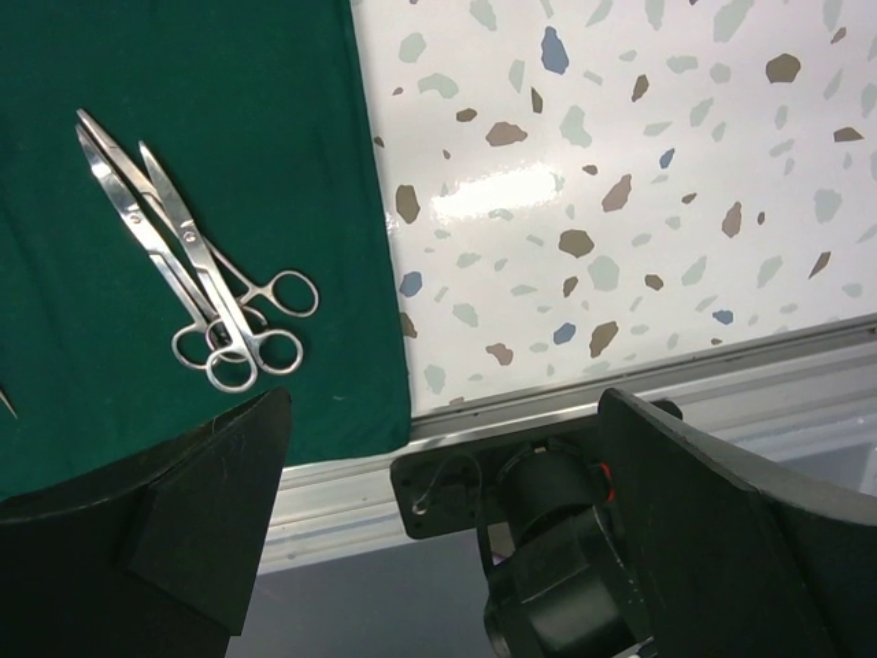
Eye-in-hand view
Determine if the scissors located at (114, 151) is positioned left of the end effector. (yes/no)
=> Yes
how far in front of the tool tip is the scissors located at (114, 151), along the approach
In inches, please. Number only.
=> 5.8
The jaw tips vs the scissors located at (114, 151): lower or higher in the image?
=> Lower
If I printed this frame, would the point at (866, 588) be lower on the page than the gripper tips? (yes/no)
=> Yes
